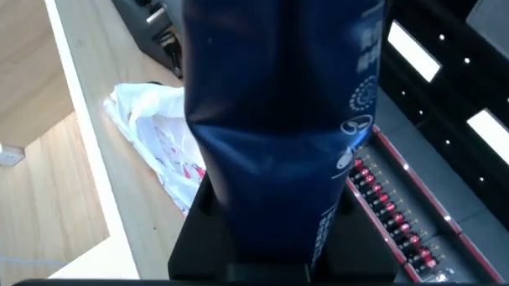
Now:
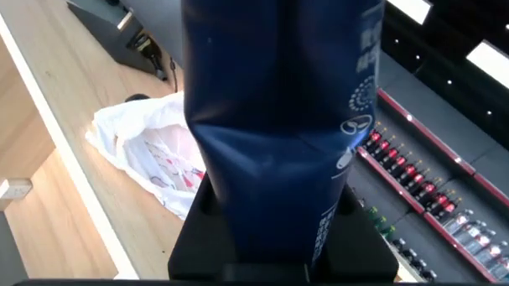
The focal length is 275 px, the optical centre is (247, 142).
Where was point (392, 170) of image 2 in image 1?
[381, 214]
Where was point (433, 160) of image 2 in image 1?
[421, 212]
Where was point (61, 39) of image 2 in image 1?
[96, 16]
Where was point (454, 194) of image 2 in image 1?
[437, 250]
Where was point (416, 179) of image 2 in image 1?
[402, 228]
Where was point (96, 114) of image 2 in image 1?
[116, 87]
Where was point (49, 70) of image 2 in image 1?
[80, 39]
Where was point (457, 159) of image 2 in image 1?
[445, 216]
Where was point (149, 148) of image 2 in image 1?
[157, 132]
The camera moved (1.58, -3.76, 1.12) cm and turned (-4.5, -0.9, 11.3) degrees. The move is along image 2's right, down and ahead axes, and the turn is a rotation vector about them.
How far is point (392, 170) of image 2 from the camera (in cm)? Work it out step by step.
Same point in image 1: (381, 214)
Lens distortion: small
Corrected for the turn = (381, 214) rotated by (4.5, 0.9, -11.3) degrees = (394, 164)
Disparity in y = 164 - 170 = -6 px, too small to triangulate
Depth ≈ 209.6 cm
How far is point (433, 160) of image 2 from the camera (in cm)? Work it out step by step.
Same point in image 1: (421, 212)
Lens distortion: small
Corrected for the turn = (421, 212) rotated by (4.5, 0.9, -11.3) degrees = (433, 155)
Disparity in y = 155 - 160 = -5 px, too small to triangulate
Depth ≈ 205.4 cm
